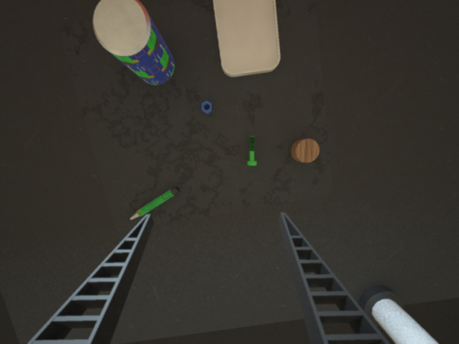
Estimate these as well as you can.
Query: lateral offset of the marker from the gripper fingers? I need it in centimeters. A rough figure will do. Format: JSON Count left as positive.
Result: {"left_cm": 14}
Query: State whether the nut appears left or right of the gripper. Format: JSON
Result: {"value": "left"}
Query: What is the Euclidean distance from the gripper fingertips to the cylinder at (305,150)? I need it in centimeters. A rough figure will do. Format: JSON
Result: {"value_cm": 26}
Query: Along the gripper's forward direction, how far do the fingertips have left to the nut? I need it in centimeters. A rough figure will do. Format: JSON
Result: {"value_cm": 25}
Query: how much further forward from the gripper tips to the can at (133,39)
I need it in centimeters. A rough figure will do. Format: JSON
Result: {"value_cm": 19}
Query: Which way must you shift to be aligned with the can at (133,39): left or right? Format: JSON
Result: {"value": "left"}
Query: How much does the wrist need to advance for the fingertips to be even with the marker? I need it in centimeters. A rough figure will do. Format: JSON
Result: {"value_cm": 15}
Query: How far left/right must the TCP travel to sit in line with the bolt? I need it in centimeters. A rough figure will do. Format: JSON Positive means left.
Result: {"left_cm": -6}
